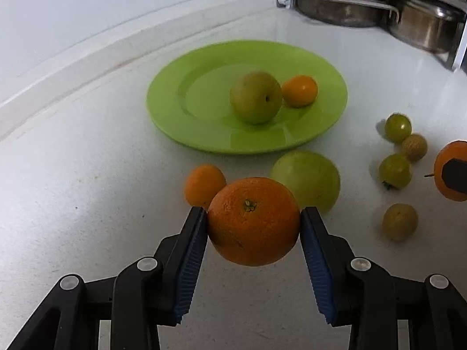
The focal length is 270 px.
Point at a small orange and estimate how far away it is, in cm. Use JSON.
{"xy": [252, 218], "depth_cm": 10.4}
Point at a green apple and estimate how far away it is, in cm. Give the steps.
Pixel: (255, 94)
Edges: (238, 116), (275, 79)
Apparent size = √((275 - 238)² + (116 - 79)²) = 52 px
Actual size ≈ 4.8 cm
Depth = focal length · actual size / apparent size = 270 · 4.8 / 52 = 24.9 cm
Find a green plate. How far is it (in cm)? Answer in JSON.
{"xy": [189, 106], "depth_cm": 28.6}
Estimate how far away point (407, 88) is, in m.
0.324
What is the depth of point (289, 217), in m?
0.108
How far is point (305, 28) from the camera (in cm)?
47.1
